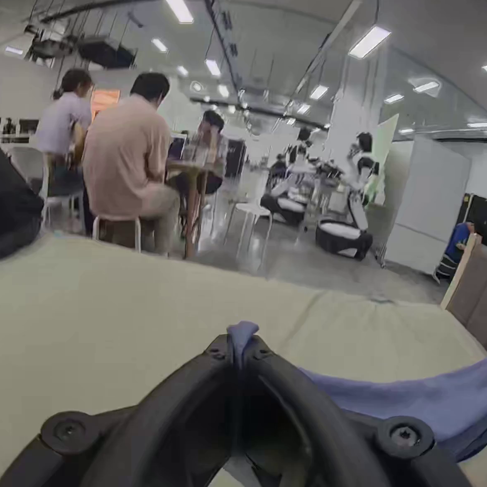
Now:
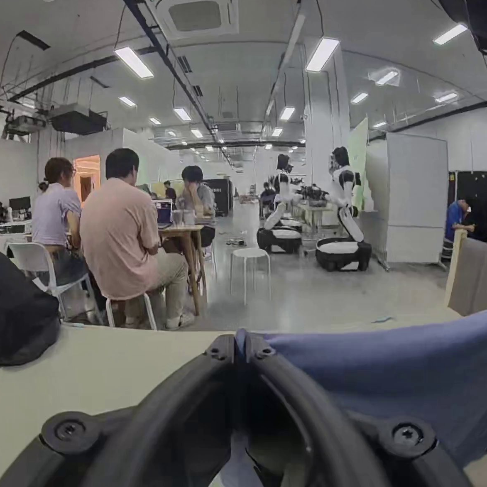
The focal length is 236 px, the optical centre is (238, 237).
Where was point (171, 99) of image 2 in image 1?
[205, 51]
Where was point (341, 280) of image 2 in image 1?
[335, 262]
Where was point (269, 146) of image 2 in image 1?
[292, 121]
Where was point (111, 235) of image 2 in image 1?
[118, 147]
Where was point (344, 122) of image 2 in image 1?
[374, 115]
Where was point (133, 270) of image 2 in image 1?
[131, 189]
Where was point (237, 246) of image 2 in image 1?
[240, 203]
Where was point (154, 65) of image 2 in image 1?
[197, 12]
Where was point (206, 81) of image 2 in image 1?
[245, 42]
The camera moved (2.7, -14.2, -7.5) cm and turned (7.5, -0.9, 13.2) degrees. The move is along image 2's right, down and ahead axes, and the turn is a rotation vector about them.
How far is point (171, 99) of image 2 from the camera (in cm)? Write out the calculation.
Same point in image 1: (205, 51)
Lens distortion: too large to triangulate
Estimated depth ≈ 629.8 cm
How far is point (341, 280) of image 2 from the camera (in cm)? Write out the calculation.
Same point in image 1: (335, 262)
Lens distortion: too large to triangulate
Estimated depth ≈ 251.1 cm
